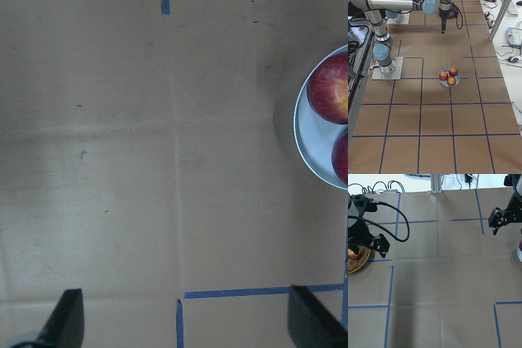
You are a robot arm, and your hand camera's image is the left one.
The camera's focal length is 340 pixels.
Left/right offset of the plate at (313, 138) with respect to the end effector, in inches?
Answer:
Right by 7.3 inches.
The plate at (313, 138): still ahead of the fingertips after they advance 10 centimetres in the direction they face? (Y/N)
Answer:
Y.
